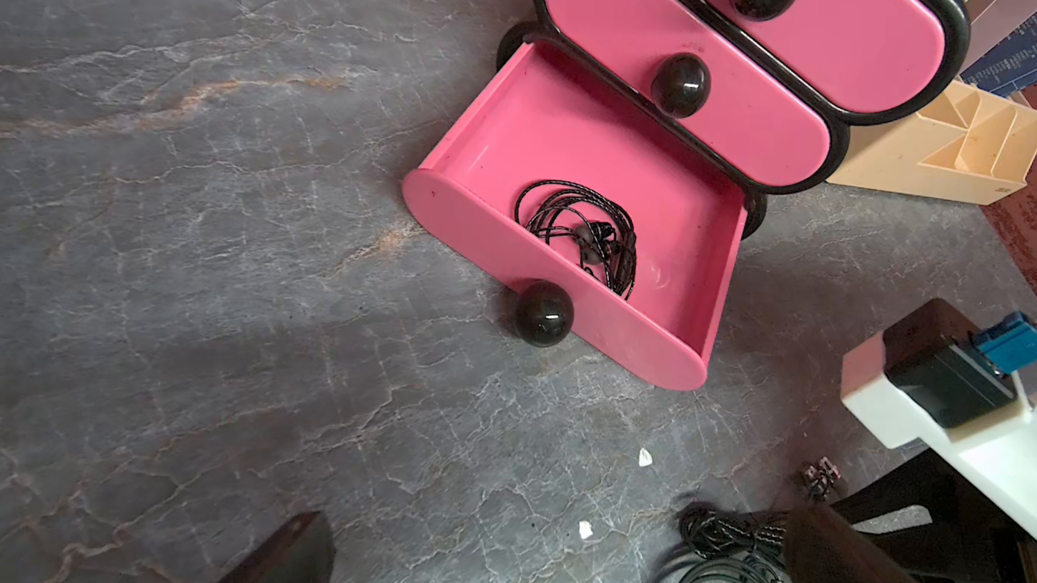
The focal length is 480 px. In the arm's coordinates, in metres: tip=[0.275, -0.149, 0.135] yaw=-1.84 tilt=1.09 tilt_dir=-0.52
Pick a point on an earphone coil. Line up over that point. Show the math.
Earphone coil: pixel (580, 234)
Spot straight below the gripper: (425, 558)
Gap right in the image ~ 0.063 m
Gap up in the image ~ 0.154 m
Image right, in the arm's axes = (cos(yaw), sin(yaw)) = (cos(-1.84), sin(-1.84)) = (-0.266, -0.964)
Image up, in the arm's axes = (-sin(yaw), cos(yaw)) = (0.964, -0.266)
Move = gap right * image right + gap up * image up = 0.063 * (-0.266, -0.964) + 0.154 * (0.964, -0.266) = (0.132, -0.102) m
Target = tip + move = (0.275, -0.149) + (0.132, -0.102) = (0.407, -0.251) m
Length of the move = sqrt(0.132**2 + (-0.102)**2) = 0.167 m
Lined up before moving (within 0.02 m)? 0.167 >= 0.02, so no
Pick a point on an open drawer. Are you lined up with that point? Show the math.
Open drawer: pixel (592, 130)
Spot straight below the gripper: (425, 558)
Gap right in the image ~ 0.073 m
Gap up in the image ~ 0.237 m
Image right, in the arm's axes = (cos(yaw), sin(yaw)) = (cos(-1.84), sin(-1.84)) = (-0.266, -0.964)
Image up, in the arm's axes = (-sin(yaw), cos(yaw)) = (0.964, -0.266)
Move = gap right * image right + gap up * image up = 0.073 * (-0.266, -0.964) + 0.237 * (0.964, -0.266) = (0.209, -0.133) m
Target = tip + move = (0.275, -0.149) + (0.209, -0.133) = (0.484, -0.282) m
Length of the move = sqrt(0.209**2 + (-0.133)**2) = 0.248 m
Lined up (within 0.02 m)? 0.248 >= 0.02, so no
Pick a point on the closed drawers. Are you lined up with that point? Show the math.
Closed drawers: pixel (631, 11)
Spot straight below the gripper: (425, 558)
Gap right in the image ~ 0.050 m
Gap up in the image ~ 0.229 m
Image right, in the arm's axes = (cos(yaw), sin(yaw)) = (cos(-1.84), sin(-1.84)) = (-0.266, -0.964)
Image up, in the arm's axes = (-sin(yaw), cos(yaw)) = (0.964, -0.266)
Move = gap right * image right + gap up * image up = 0.050 * (-0.266, -0.964) + 0.229 * (0.964, -0.266) = (0.207, -0.109) m
Target = tip + move = (0.275, -0.149) + (0.207, -0.109) = (0.482, -0.258) m
Length of the move = sqrt(0.207**2 + (-0.109)**2) = 0.234 m
Lined up (within 0.02 m)? 0.234 >= 0.02, so no
